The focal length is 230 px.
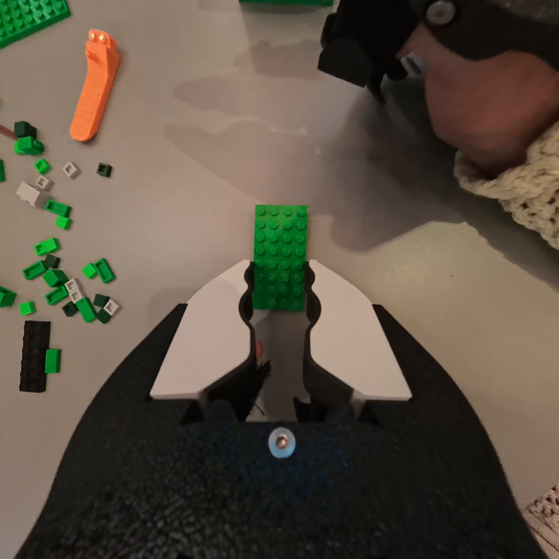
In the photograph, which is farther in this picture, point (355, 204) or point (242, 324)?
point (355, 204)

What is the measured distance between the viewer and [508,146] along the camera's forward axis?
0.352 ft

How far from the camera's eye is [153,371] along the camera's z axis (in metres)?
0.068

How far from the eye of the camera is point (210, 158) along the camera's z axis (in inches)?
6.26

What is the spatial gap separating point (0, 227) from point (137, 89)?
141 millimetres

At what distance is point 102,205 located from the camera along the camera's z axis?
0.165 metres

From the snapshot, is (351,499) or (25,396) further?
(25,396)

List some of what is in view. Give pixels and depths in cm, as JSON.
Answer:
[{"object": "orange brick separator", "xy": [95, 87], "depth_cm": 16.3}, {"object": "black plate", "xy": [35, 355], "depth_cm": 16.0}, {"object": "grey table", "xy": [211, 187], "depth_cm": 15.8}, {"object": "green studded plate", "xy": [279, 257], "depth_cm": 14.4}]

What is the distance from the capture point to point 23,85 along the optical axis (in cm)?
17.4

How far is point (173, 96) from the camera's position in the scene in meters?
0.163

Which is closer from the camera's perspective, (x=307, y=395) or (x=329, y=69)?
(x=329, y=69)

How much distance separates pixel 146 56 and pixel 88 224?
125 mm

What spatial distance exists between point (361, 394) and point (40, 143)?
254 millimetres

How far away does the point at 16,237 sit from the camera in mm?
170

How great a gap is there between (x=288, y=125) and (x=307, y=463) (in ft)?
0.575

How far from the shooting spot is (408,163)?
147mm

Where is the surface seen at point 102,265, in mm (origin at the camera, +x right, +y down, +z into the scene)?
(-122, -9, 162)

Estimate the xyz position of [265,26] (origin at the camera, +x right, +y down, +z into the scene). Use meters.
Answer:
(-0.009, -0.171, 0.158)
